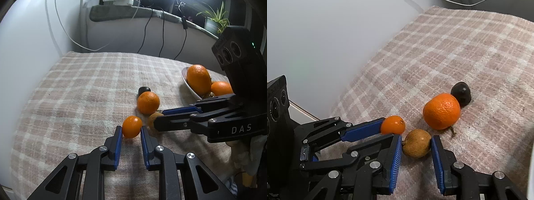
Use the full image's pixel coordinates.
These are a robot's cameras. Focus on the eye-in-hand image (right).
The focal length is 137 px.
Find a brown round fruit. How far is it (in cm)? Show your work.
Position in the image: (416, 146)
Edges: (409, 156), (425, 130)
Apparent size = √((425 - 409)² + (156 - 130)²) = 31 px
True size ≈ 2.9 cm
Depth = focal length × true size / apparent size = 137 × 2.9 / 31 = 12.8 cm
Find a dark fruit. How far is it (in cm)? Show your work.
Position in the image: (461, 93)
Edges: (455, 84), (469, 103)
Apparent size = √((469 - 455)² + (103 - 84)²) = 24 px
True size ≈ 2.5 cm
Depth = focal length × true size / apparent size = 137 × 2.5 / 24 = 14.3 cm
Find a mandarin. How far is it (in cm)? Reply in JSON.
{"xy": [441, 111], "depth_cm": 12.1}
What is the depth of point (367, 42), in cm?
30.5
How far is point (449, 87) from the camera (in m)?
0.16
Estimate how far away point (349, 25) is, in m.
0.26
